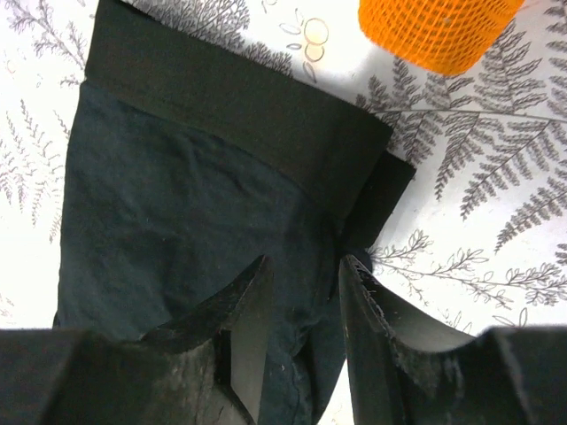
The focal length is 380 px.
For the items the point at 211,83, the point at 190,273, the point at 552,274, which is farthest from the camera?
the point at 190,273

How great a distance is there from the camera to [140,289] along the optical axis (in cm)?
21.1

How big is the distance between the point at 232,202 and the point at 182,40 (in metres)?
0.074

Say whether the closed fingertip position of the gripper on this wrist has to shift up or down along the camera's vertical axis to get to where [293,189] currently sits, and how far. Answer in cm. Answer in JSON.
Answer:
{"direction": "up", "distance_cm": 3.0}

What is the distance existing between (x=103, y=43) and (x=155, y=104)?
0.038 metres

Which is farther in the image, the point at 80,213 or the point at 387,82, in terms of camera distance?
the point at 80,213

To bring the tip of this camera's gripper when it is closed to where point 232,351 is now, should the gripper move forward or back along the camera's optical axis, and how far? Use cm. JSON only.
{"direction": "back", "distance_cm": 7.4}

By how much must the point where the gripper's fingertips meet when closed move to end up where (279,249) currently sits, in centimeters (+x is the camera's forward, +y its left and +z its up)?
(2.5, 1.0, 0.3)

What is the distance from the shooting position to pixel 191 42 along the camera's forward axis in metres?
0.169

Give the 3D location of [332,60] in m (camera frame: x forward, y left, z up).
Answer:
(0.155, -0.020, 0.062)

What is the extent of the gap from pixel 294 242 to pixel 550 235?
0.328 feet

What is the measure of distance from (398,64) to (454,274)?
8.8cm

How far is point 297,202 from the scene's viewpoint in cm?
16.4

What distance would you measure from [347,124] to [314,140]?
1.5 centimetres

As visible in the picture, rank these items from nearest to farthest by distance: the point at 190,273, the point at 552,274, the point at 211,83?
the point at 552,274, the point at 211,83, the point at 190,273

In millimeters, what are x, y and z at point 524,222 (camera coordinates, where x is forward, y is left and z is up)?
(138, -91, -4)

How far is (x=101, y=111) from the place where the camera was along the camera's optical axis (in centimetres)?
19.4

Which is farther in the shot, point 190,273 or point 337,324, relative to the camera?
point 190,273

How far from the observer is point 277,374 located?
193mm

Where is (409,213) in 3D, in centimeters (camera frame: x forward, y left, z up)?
(15.8, -5.3, -0.1)

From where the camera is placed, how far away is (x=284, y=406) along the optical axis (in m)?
0.200

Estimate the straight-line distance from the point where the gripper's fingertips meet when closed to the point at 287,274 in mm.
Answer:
27

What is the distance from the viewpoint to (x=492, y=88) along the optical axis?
0.132m

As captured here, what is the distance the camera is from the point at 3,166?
0.919 ft

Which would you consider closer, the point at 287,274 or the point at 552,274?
the point at 552,274

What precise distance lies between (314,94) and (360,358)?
0.335 feet

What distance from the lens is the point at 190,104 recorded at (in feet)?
0.578
